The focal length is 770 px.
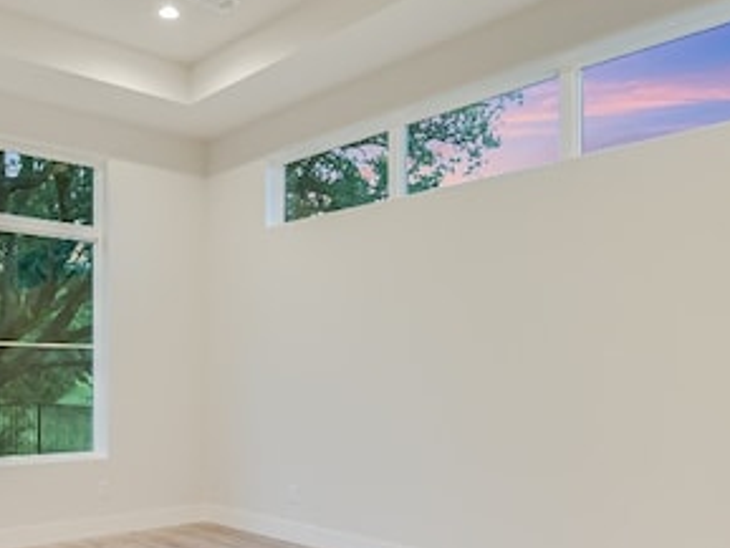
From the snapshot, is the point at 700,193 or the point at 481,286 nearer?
the point at 700,193

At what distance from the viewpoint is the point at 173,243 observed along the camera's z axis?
6347mm

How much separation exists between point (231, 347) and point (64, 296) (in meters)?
1.41

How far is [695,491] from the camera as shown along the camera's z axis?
3883 mm

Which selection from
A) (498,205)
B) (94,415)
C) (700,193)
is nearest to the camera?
(700,193)

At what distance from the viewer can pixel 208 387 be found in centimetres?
638

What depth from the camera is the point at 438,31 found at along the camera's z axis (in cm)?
495

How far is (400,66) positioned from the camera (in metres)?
5.36

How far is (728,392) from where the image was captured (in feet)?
12.7

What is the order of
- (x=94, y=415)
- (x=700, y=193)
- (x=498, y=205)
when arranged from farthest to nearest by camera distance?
(x=94, y=415) → (x=498, y=205) → (x=700, y=193)

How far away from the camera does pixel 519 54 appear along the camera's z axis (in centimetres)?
477

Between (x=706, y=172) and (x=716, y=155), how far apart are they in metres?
0.08

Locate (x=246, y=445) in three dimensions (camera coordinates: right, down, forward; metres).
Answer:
(-0.95, 1.37, 6.01)

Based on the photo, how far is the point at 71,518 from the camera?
210 inches

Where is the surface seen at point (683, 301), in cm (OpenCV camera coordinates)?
(147, 16, 405)

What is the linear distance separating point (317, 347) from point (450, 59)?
2.07 metres

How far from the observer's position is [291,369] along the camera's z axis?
5773mm

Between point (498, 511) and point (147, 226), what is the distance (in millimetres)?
3501

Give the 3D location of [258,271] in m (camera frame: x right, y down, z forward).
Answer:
(-0.86, -0.01, 6.12)

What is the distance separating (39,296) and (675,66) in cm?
425

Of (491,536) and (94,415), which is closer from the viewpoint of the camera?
(491,536)

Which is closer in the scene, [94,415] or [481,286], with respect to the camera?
[481,286]

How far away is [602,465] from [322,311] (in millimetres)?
2222
